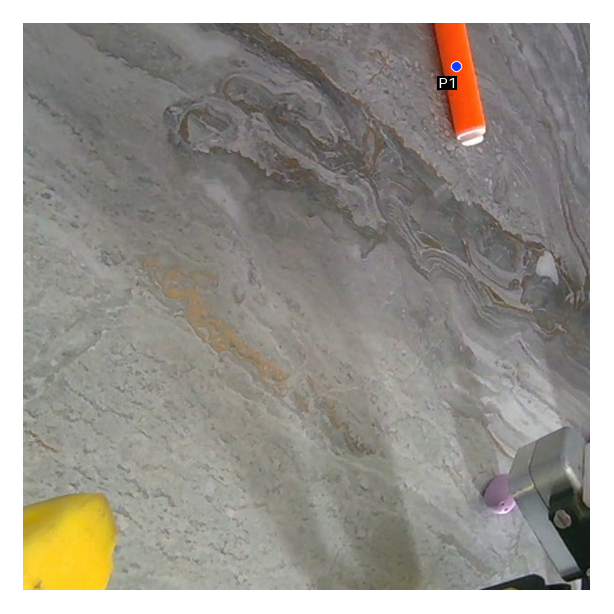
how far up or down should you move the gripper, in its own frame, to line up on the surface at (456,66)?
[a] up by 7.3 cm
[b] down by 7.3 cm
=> a
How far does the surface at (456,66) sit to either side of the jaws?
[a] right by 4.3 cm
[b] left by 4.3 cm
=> a
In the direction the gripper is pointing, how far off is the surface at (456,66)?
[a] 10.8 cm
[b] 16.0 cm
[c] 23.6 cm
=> c
